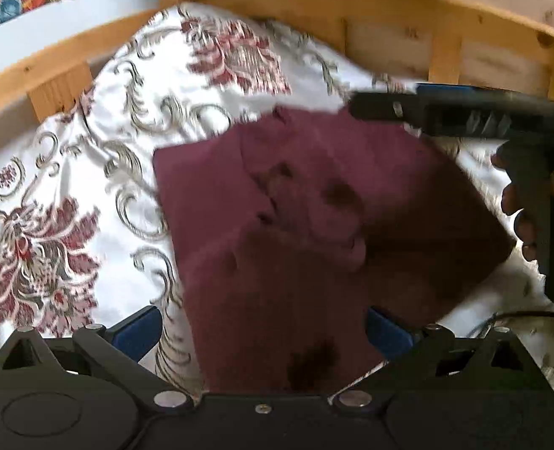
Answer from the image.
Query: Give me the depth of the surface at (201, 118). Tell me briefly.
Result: It's roughly 35.8 cm from the lens.
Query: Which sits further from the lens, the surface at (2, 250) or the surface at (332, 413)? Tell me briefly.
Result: The surface at (2, 250) is farther.
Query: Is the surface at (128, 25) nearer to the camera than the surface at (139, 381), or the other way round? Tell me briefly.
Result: Looks like the surface at (139, 381).
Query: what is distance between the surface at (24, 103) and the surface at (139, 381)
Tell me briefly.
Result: The distance is about 53.7 cm.
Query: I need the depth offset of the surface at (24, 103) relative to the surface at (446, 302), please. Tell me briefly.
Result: Just about 15.4 cm.
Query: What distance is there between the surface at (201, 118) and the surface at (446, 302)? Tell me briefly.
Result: Roughly 32.3 cm.
